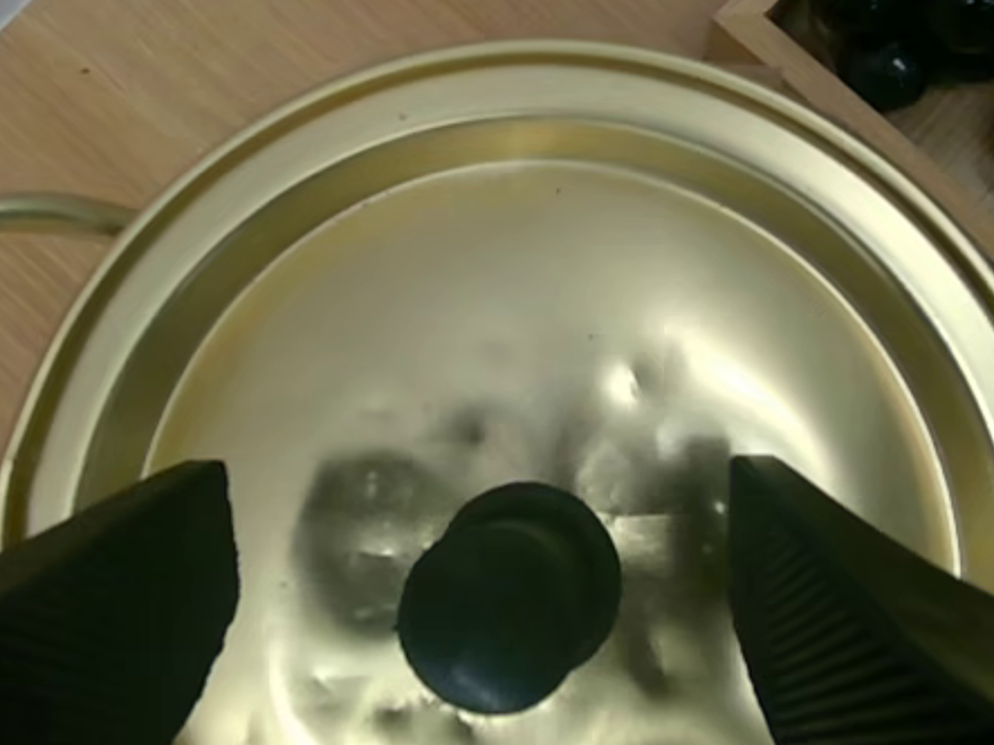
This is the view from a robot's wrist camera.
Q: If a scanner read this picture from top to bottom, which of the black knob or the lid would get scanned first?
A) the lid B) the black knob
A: A
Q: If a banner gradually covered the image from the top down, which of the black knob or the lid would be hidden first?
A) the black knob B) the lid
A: B
